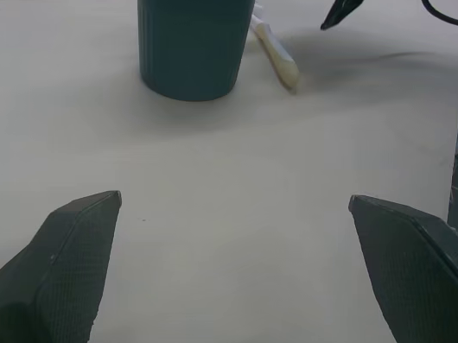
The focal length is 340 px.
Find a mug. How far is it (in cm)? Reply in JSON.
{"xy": [193, 35], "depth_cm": 19.2}
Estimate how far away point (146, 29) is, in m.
0.20
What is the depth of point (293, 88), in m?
0.25
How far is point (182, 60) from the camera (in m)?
0.20
